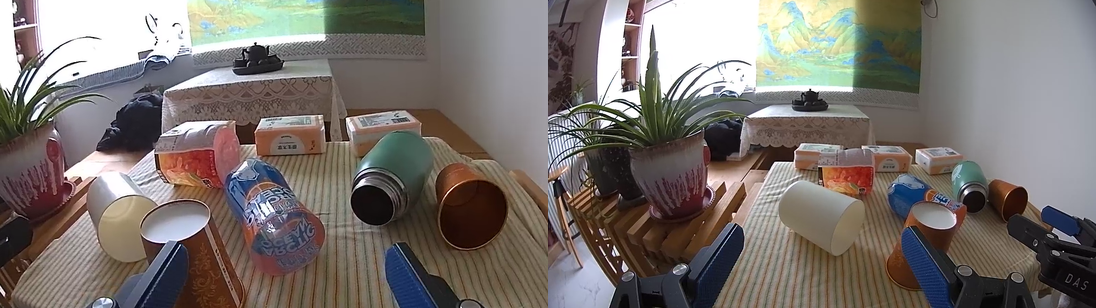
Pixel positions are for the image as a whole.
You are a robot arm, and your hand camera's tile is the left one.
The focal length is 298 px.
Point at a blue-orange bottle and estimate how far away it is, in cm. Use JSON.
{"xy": [275, 216], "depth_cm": 22.8}
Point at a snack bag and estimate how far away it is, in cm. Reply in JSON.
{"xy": [193, 159], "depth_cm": 36.3}
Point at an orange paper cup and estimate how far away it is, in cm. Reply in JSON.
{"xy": [198, 269], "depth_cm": 18.5}
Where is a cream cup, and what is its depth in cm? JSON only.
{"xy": [118, 216], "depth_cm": 25.0}
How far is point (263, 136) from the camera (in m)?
0.480
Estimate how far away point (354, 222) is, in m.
0.318
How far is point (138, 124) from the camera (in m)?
1.432
